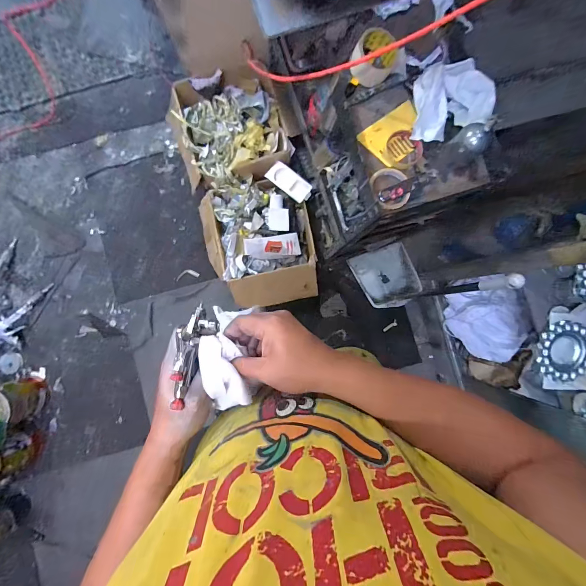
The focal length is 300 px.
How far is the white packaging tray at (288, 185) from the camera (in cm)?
112.2
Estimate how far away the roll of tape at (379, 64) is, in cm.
65.2
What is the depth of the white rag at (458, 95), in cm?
66.0
